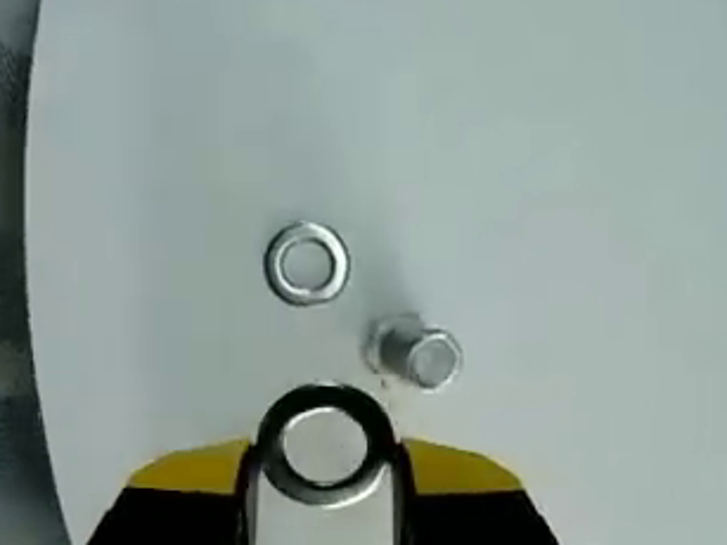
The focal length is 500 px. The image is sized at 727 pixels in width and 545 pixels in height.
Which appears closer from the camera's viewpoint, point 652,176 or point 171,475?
point 171,475

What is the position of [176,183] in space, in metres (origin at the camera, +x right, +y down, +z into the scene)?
(-0.086, -0.040, 0.217)

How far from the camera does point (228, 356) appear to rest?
0.701ft

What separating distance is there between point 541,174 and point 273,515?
205 mm

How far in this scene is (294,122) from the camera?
224 millimetres

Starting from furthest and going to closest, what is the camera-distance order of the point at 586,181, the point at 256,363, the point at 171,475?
the point at 586,181, the point at 256,363, the point at 171,475

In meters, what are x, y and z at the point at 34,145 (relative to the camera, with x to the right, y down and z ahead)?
(-0.169, -0.063, 0.212)

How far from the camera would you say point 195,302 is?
8.43 inches

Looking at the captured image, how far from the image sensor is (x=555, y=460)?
0.733 ft

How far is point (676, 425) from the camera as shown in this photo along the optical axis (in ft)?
0.759

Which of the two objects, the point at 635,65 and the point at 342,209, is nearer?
the point at 342,209

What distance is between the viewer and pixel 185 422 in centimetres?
21.0

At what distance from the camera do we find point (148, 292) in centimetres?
21.2

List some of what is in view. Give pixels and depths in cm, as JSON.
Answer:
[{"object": "threaded stud", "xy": [417, 356], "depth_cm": 15.2}, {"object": "white table", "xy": [576, 81], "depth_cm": 24.0}]

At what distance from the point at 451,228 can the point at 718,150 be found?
0.627ft

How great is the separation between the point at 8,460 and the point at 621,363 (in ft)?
1.077

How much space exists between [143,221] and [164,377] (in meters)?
0.073

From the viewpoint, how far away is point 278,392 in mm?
215
